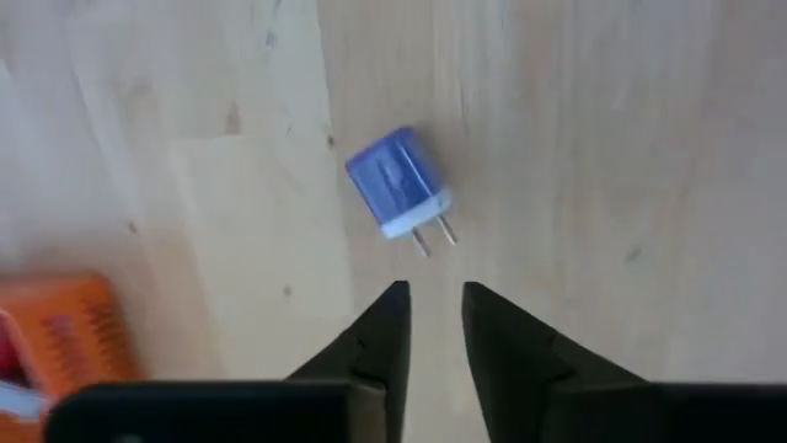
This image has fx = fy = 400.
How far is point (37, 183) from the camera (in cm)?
23.9
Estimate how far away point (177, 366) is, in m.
0.267
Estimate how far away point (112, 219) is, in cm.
23.2
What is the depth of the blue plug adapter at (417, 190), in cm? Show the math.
Actual size: about 3.1 cm
Opposite edges: (374, 216), (441, 176)
Size in the image = sqrt((441 - 374)^2 + (216 - 176)^2) = 78 px
Distance = focal length * actual size / size in the image = 400 * 3.1 / 78 = 15.9 cm
